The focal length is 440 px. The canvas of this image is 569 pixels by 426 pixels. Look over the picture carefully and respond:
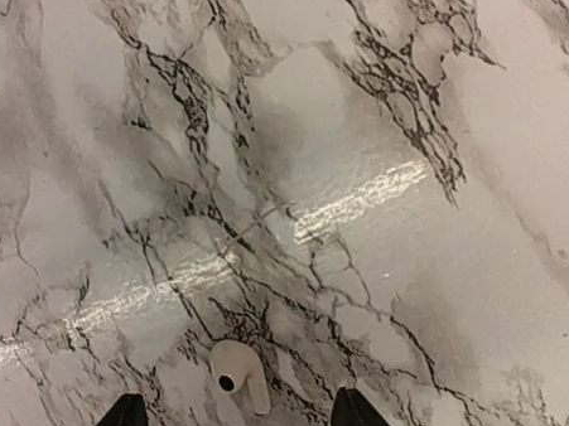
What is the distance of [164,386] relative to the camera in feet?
0.47

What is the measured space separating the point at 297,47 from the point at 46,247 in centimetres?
11.7

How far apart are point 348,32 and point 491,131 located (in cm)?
6.5

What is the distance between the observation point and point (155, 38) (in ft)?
0.48

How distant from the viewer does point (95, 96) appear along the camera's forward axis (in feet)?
0.47

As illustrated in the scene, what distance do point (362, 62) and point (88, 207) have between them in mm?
111

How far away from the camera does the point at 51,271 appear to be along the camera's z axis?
143 millimetres

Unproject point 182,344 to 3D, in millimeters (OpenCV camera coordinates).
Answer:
(-35, 46, 145)

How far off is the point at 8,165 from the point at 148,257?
0.07 metres

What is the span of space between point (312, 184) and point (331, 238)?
1.9cm

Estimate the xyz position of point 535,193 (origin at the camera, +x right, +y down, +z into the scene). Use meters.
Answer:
(0.098, -0.007, 0.151)

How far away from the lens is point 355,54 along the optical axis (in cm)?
14.8

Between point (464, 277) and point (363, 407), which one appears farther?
point (464, 277)

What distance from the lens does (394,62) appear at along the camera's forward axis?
0.15 metres

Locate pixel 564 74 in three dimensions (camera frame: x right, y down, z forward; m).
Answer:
(0.120, -0.056, 0.152)

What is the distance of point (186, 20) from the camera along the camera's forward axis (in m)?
0.14

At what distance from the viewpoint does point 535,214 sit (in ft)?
0.49

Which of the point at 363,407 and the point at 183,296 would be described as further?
the point at 183,296

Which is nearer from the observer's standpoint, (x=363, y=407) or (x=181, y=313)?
(x=363, y=407)

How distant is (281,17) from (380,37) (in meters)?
0.04

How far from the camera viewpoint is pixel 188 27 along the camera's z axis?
0.477 ft
